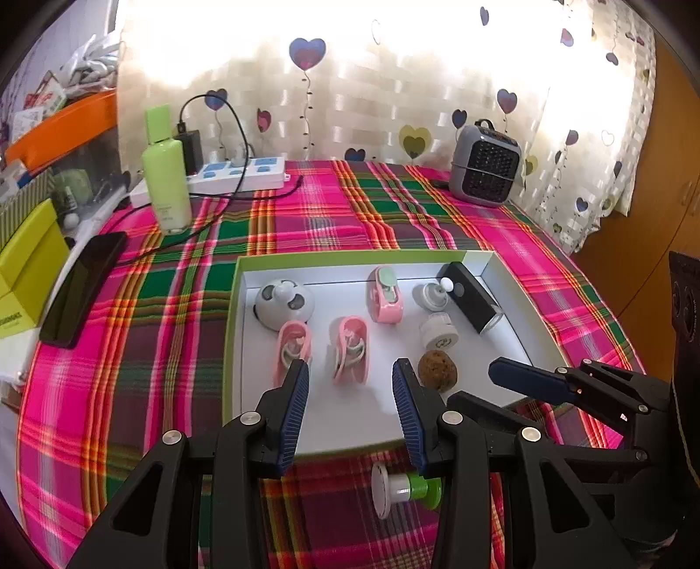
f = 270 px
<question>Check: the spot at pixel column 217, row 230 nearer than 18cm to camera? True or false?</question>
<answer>False.</answer>
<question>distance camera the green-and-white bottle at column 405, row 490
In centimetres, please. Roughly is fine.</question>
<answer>11cm.</answer>
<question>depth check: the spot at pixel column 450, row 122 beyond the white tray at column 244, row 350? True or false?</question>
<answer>True.</answer>
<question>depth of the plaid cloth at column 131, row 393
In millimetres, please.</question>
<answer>139mm.</answer>
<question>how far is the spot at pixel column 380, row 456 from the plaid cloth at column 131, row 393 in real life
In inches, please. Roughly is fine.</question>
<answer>7in.</answer>
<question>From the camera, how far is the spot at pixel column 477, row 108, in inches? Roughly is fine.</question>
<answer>17in.</answer>
